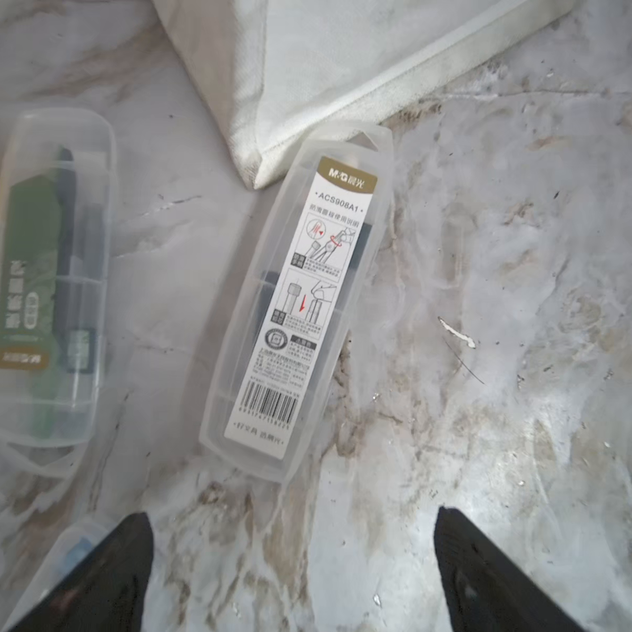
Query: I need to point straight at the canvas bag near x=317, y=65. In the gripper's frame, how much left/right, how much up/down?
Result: right: 7 mm / up: 108 mm
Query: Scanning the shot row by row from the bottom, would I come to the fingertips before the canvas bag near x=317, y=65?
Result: yes
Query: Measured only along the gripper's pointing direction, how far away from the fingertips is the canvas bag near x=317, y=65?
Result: 83 mm
